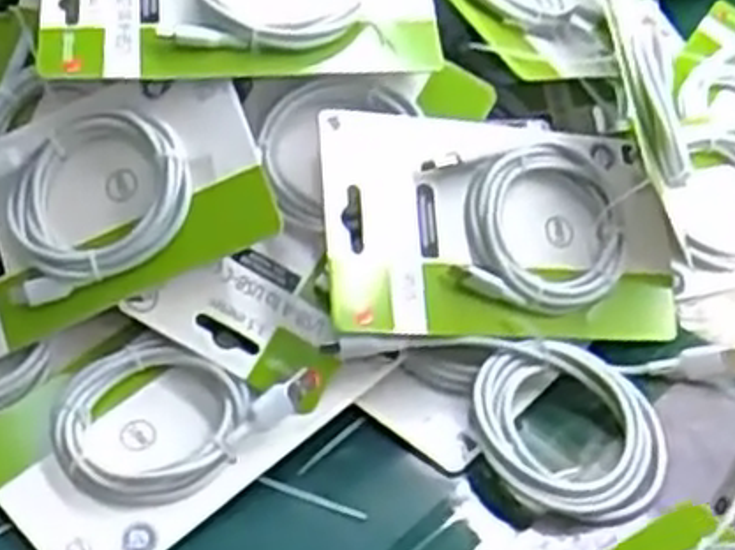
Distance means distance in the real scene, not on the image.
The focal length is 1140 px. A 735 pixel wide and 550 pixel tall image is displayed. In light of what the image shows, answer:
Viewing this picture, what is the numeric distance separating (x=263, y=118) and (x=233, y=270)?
0.230 feet

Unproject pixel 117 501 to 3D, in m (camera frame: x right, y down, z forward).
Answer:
(-0.103, 0.093, 0.461)

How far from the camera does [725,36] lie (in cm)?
70.5

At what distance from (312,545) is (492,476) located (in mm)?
83

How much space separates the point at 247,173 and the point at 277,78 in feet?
0.154

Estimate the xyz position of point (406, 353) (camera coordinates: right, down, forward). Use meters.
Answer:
(0.017, 0.035, 0.508)

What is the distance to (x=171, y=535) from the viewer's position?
45.7 centimetres

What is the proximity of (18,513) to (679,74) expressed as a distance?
1.417 ft

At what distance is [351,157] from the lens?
50.2 centimetres

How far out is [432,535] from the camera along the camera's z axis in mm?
463

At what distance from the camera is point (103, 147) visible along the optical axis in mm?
510

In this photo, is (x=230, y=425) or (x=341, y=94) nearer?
(x=230, y=425)

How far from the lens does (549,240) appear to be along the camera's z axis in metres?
0.536

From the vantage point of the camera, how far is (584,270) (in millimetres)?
533

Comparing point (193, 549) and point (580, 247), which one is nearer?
point (193, 549)

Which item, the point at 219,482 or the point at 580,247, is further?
the point at 580,247

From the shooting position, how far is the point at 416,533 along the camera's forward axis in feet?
1.519

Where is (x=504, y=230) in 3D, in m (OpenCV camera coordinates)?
(0.063, -0.020, 0.529)

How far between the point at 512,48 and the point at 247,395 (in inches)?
8.04

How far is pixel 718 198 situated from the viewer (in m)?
0.596

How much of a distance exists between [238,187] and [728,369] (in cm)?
23.5
